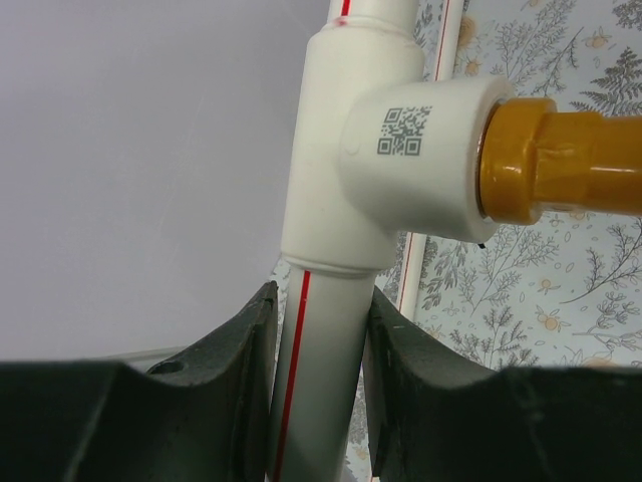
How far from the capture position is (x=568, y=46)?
0.416m

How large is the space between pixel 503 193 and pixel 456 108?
2.1 cm

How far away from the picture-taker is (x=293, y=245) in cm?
11.0

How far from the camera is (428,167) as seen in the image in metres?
0.086

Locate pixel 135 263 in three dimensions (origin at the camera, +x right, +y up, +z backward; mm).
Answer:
(-271, -30, -555)

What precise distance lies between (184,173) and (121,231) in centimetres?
11.2

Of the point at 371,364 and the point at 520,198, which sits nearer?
the point at 520,198

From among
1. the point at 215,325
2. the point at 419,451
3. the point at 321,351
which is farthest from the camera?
the point at 215,325

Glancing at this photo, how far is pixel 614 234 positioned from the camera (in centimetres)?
37.7

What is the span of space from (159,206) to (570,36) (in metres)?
0.527

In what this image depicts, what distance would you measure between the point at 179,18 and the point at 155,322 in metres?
0.444

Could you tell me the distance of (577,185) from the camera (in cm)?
7.5

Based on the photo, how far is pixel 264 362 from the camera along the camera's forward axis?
0.339 ft

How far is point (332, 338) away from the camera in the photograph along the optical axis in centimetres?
11.2

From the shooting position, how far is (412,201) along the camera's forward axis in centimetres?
9.2

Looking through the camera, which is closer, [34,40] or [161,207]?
[34,40]

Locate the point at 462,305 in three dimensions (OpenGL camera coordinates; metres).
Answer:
(0.166, -0.077, -0.478)

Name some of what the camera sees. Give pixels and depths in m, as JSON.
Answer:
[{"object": "pipe", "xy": [313, 346], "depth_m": 0.112}]
